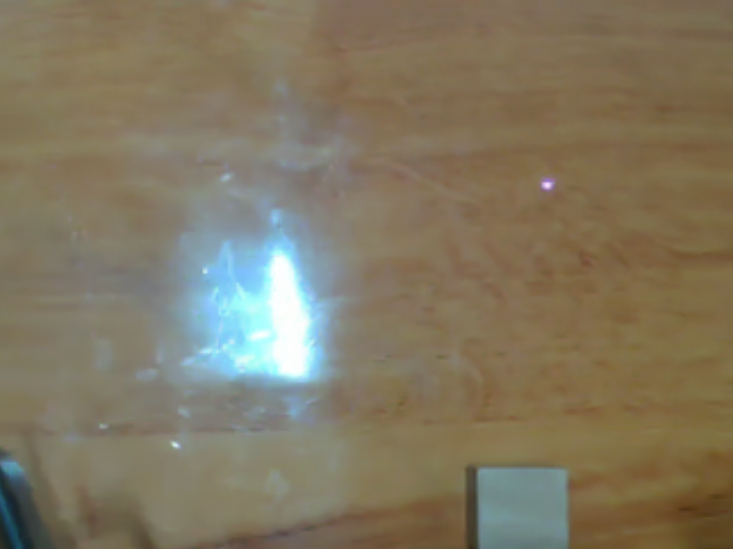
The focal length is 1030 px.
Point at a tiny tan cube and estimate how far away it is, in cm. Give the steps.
Pixel: (517, 493)
Endpoints: (470, 512), (567, 512)
Span in the image = 567 - 470 = 97 px
Physical span: about 3.3 cm
Depth = focal length * physical span / span in the image = 1030 * 3.3 / 97 = 35.0 cm
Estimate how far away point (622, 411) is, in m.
0.376
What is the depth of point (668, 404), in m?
0.376
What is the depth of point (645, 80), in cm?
38.1
